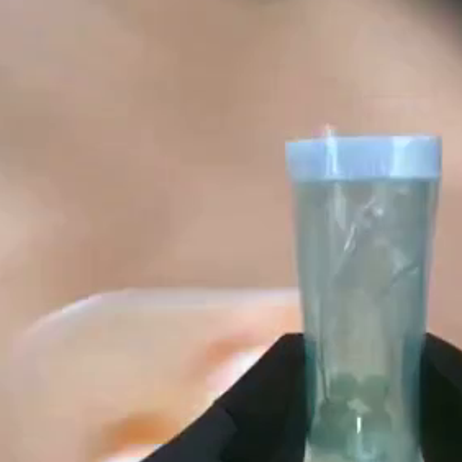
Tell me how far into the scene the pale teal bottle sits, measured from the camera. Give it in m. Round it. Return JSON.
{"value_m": 0.08}
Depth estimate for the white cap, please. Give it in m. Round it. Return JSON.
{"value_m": 0.08}
